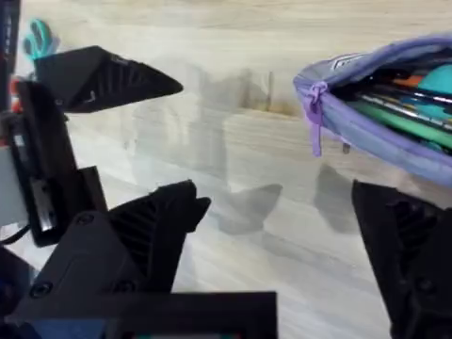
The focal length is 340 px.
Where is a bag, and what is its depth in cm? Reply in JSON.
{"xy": [438, 104], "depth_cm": 27.6}
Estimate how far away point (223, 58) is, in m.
0.428
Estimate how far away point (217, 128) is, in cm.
43.6
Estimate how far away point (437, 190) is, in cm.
31.4
